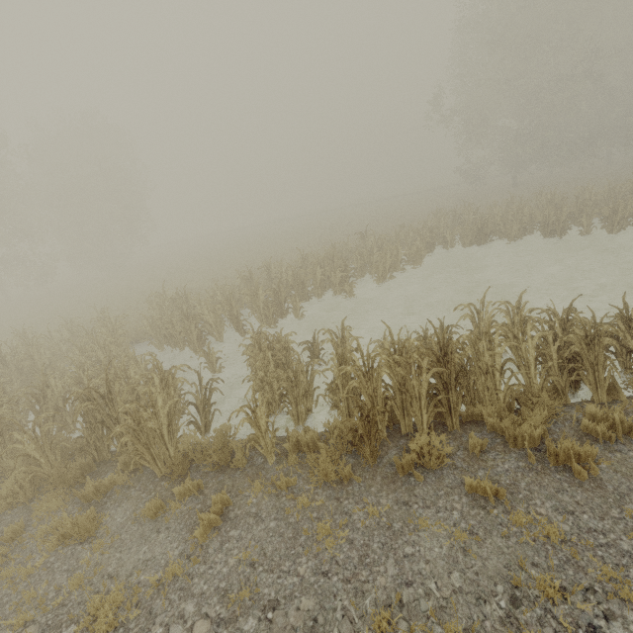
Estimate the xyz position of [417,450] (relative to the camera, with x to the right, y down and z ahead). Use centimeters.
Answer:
(155, 205, 484)

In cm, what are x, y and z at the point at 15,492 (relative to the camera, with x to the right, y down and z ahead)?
(-556, 324, 584)

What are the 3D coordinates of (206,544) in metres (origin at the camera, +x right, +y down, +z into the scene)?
(-1.59, 3.29, 4.57)

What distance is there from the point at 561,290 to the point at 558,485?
9493 mm

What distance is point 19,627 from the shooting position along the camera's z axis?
4.06 m

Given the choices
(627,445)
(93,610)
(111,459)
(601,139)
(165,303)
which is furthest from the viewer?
(601,139)

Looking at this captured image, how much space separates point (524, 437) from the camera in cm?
484

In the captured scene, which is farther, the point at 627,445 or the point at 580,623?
the point at 627,445

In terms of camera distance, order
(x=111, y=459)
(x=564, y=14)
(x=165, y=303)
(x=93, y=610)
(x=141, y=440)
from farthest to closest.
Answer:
1. (x=564, y=14)
2. (x=165, y=303)
3. (x=111, y=459)
4. (x=141, y=440)
5. (x=93, y=610)

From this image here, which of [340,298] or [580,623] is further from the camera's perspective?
[340,298]

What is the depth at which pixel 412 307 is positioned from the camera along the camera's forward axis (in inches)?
500

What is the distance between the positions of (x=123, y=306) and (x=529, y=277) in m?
21.5

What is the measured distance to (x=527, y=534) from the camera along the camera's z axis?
3789mm

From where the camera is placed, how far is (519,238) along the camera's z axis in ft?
54.1

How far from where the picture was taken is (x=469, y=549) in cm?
376

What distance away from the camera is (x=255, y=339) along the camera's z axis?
805 cm

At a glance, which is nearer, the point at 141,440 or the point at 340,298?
the point at 141,440

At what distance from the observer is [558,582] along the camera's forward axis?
3199 mm

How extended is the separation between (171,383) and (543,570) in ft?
21.7

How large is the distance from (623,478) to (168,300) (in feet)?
46.0

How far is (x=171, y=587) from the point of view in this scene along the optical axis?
4.14 metres

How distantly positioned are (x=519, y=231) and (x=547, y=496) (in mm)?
15329
